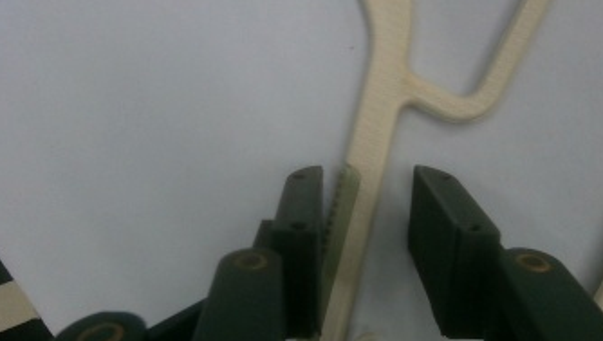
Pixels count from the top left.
Relative to the camera, pixel column 47, row 156 sits at a depth of 11.9 cm.
The real-world distance between pixel column 268, row 31 and pixel column 47, row 156 is approximately 7.3 cm.
The estimated depth of pixel column 271, row 152 from the camera is 11.2 cm.
Measured from the camera, pixel column 463, row 248 is 6.7 cm away.
In this image, the depth of pixel column 213, row 192 is roughly 11.4 cm.
Along the camera's viewing axis, pixel column 18, row 271 is 12.0 cm out.
From the look of it, pixel column 268, row 31 is 11.2 cm from the camera.
